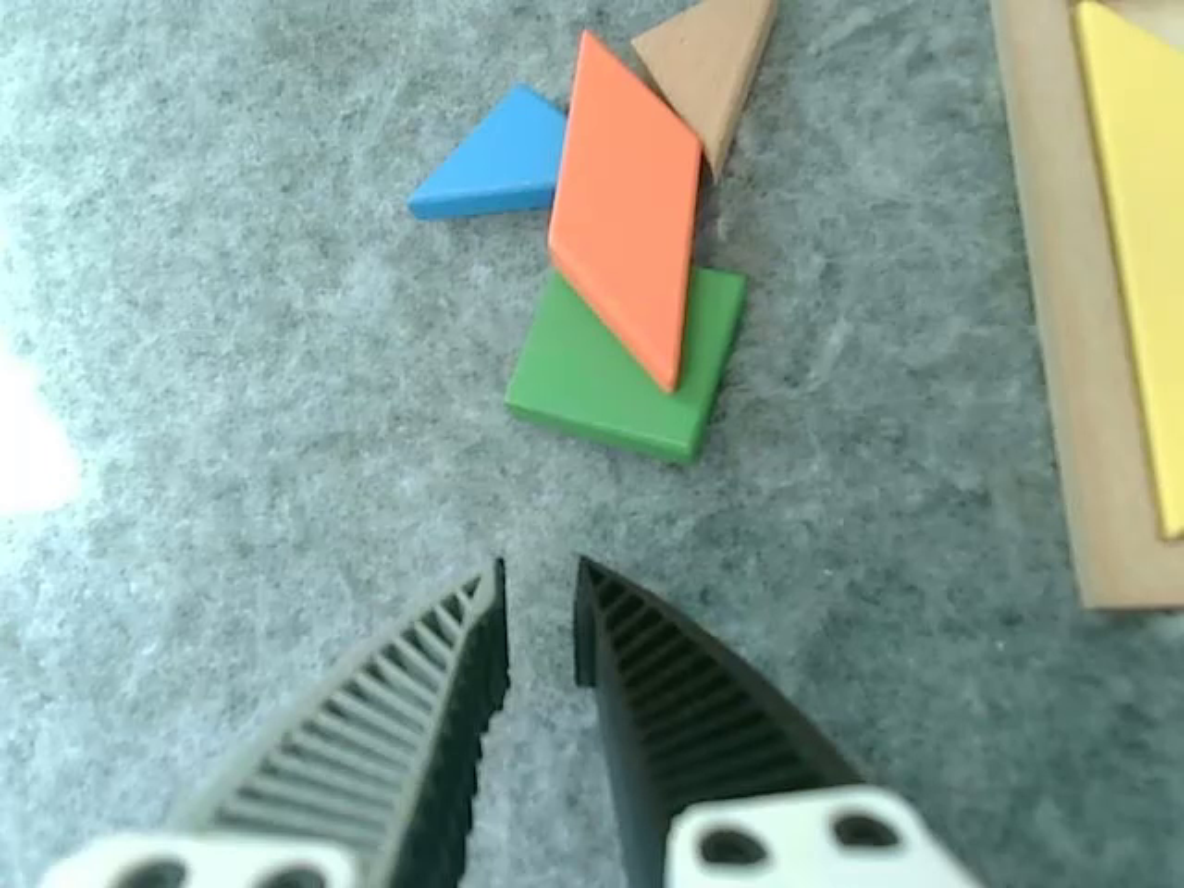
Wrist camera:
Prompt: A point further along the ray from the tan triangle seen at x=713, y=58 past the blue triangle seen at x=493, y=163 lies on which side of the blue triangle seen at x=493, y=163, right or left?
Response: Left

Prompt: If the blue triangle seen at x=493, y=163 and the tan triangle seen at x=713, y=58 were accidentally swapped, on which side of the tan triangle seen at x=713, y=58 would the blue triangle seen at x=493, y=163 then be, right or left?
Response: Right

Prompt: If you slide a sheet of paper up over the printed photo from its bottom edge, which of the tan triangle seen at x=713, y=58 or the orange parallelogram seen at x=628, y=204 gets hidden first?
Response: The orange parallelogram

